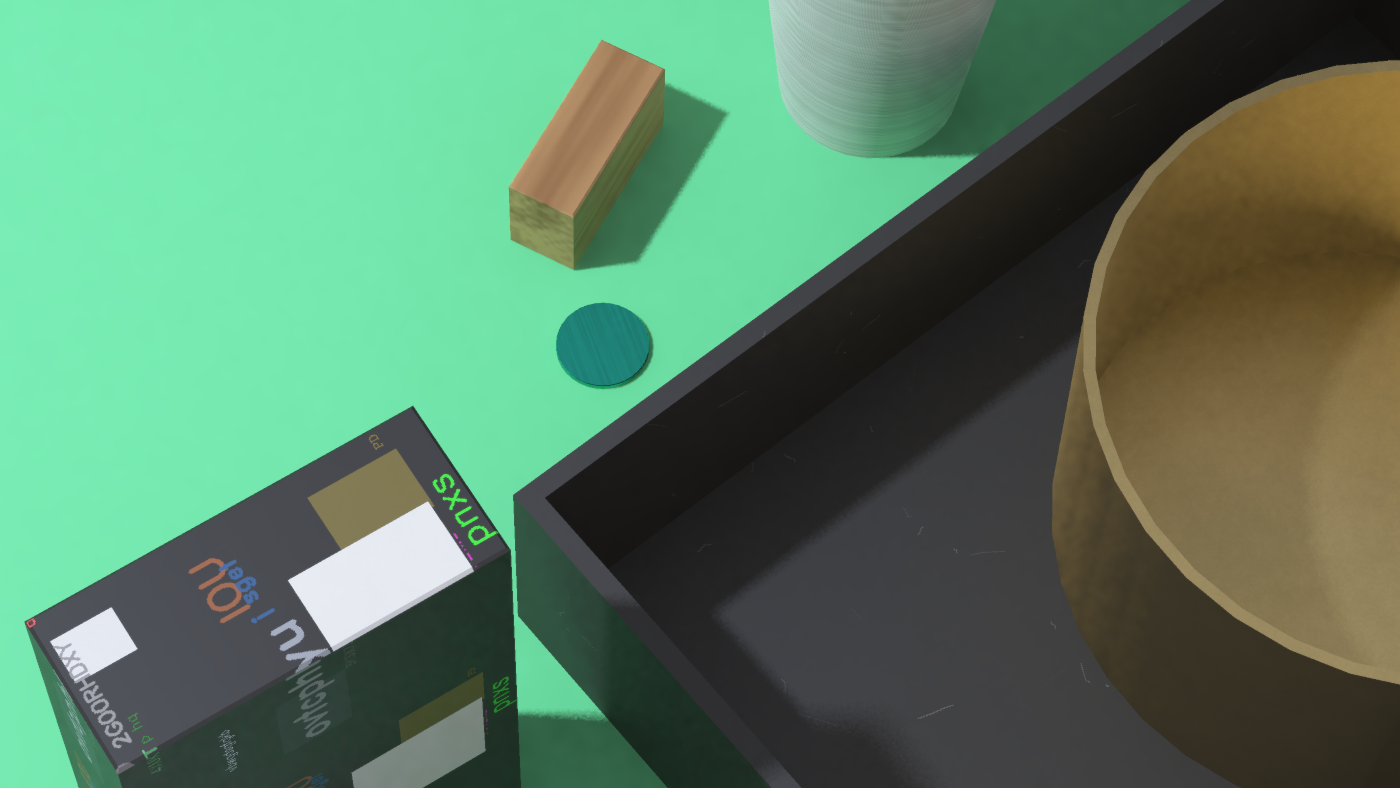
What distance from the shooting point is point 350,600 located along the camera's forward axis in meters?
0.831

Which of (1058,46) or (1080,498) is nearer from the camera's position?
(1080,498)

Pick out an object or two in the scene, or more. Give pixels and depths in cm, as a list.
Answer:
- coin (602, 345): 105.7 cm

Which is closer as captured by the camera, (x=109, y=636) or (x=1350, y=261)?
(x=109, y=636)

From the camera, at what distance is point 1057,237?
107.4 centimetres

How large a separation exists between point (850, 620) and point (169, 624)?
9.70 inches

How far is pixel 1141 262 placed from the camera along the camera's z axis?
1015 millimetres

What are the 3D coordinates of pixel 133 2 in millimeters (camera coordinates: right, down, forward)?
(-158, -109, 1103)

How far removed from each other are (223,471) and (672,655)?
0.161m

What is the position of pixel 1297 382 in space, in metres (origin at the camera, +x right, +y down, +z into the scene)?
(0.159, -0.003, 1.052)

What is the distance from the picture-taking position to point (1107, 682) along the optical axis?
3.336 feet

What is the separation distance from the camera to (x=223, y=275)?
1.066m

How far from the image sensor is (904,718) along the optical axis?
3.317 feet

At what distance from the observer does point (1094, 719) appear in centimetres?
101.2

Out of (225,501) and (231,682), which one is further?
(225,501)

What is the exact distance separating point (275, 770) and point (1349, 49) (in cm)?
40.6

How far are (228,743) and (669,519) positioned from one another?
221 millimetres

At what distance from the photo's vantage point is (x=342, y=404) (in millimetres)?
1050
